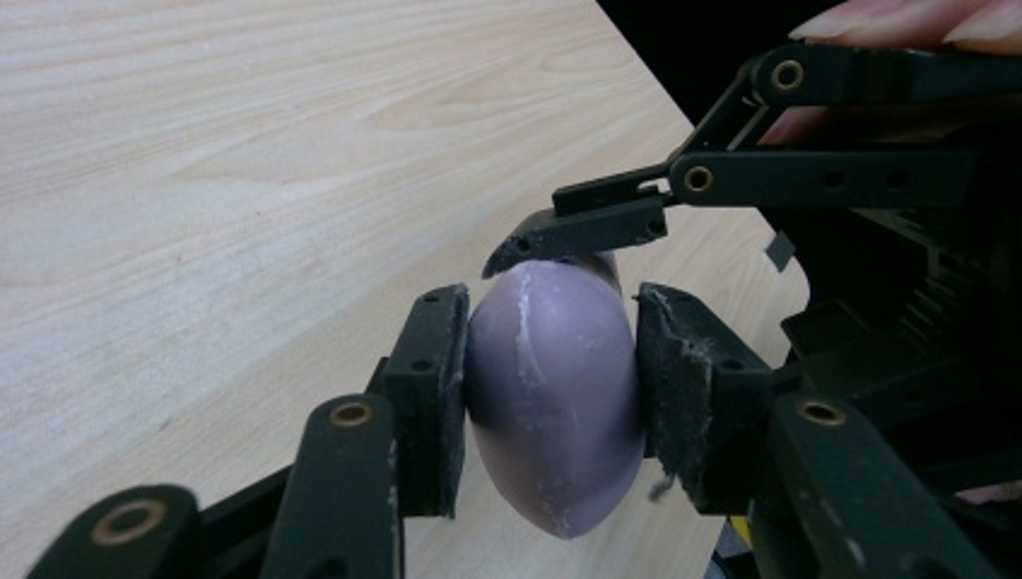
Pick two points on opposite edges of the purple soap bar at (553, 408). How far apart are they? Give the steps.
Real span ≈ 4.9 cm
Edges: (536, 254), (569, 539)
Span in pixels = √((569 - 536)² + (539 - 254)²) = 287 px
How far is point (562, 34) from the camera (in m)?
0.382
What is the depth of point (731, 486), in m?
0.075
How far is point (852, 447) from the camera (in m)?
0.060
